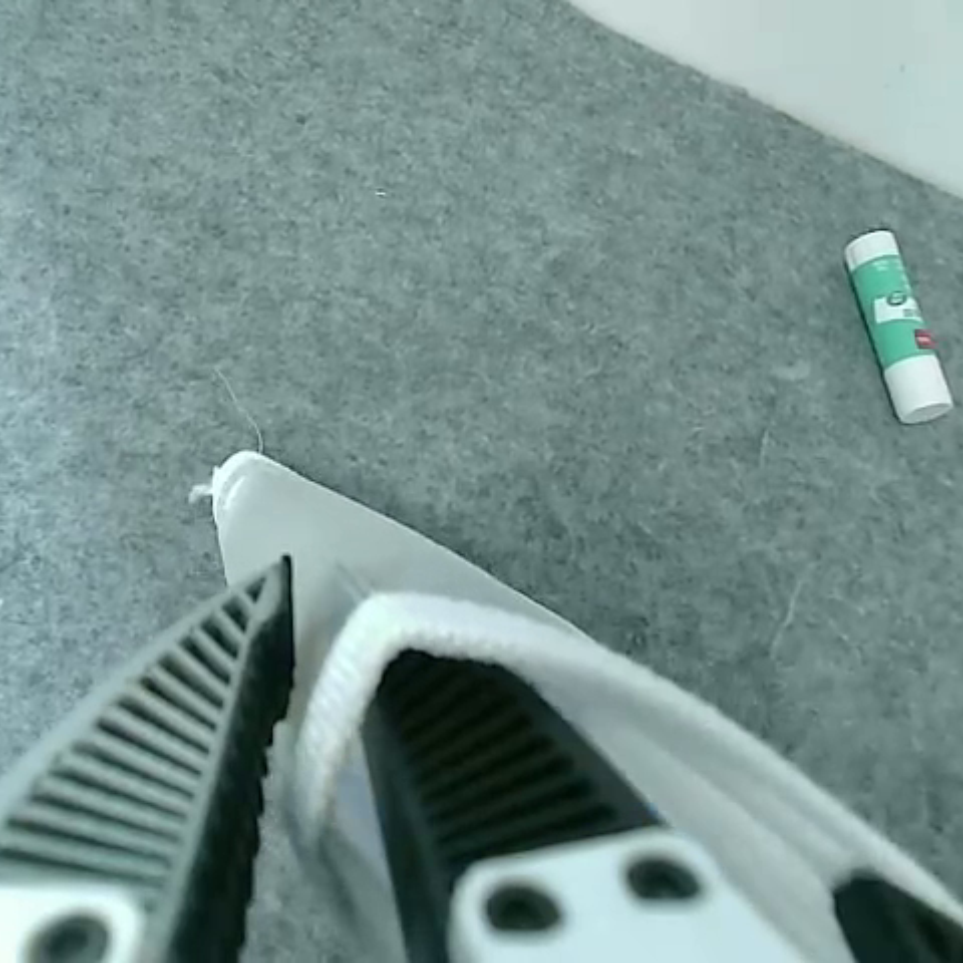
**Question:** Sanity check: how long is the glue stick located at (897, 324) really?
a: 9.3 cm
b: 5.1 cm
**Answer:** a

